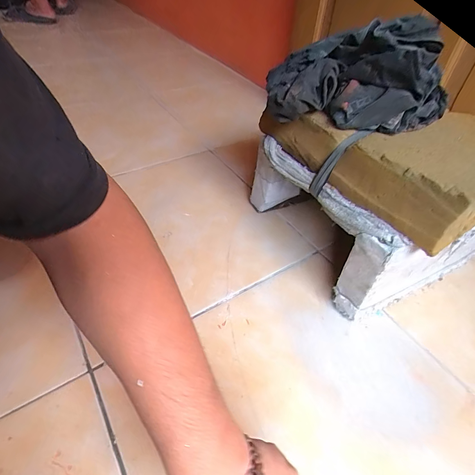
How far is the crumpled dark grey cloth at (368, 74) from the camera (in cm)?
44.4
